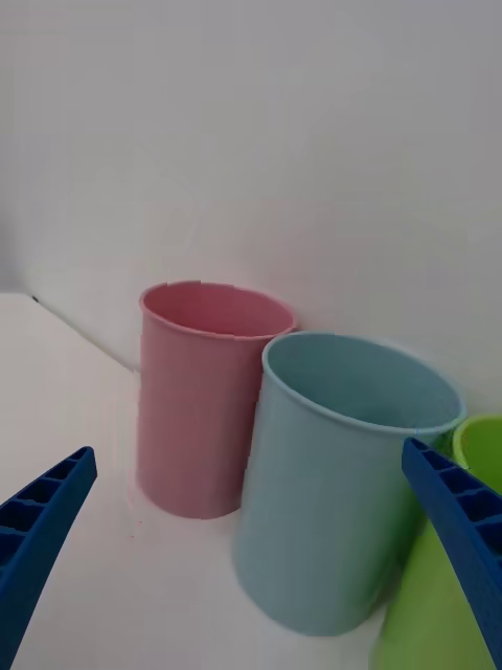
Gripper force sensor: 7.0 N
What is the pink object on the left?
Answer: An open-topped bin or cup
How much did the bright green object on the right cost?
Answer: I can't tell its price from the photo.
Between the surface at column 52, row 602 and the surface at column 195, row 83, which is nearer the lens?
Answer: That would be the surface at column 52, row 602.
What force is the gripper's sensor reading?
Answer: The gripper force sensor reads 7.0 N.
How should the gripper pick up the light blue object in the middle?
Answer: Grip it gently by the rim or side, taking care not to knock the objects beside it.
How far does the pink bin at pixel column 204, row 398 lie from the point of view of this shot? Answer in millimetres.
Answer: Close to 388 mm.
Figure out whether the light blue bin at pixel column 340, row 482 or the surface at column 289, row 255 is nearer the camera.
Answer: Looks like the light blue bin at pixel column 340, row 482.
